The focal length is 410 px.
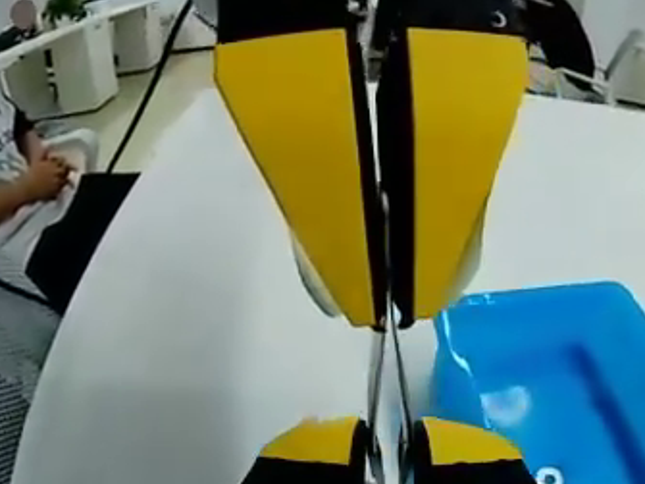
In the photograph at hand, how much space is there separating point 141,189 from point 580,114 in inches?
26.21

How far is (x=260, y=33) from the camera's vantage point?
0.055m

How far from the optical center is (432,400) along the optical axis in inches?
7.87

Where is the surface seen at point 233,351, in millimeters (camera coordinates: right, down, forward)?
(-54, 64, 231)

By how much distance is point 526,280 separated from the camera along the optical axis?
269 millimetres

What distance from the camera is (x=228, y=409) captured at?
0.201 meters

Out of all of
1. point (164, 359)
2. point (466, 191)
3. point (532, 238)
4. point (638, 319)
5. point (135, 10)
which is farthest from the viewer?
point (135, 10)

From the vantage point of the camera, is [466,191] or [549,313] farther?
[549,313]

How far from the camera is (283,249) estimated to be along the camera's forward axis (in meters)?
0.303

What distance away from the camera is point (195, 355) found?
22.8 cm

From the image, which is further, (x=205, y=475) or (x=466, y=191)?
(x=205, y=475)

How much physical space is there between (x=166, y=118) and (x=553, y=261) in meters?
2.759

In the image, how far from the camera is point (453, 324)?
18.9cm

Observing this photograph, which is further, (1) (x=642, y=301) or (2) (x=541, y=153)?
(2) (x=541, y=153)

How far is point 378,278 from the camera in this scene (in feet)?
0.205

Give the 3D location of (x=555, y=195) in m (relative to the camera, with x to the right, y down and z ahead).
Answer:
(0.233, -0.047, 0.361)

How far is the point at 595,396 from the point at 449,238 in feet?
0.674

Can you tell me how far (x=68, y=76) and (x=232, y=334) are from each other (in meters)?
3.537

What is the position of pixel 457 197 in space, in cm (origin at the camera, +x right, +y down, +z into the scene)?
(2.0, -0.7, 5.7)

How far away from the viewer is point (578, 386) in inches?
7.57

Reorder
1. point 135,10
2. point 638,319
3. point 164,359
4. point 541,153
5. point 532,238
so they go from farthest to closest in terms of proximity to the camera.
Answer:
1. point 135,10
2. point 541,153
3. point 532,238
4. point 164,359
5. point 638,319

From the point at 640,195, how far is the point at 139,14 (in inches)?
166.53

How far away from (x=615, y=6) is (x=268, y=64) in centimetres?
438.4
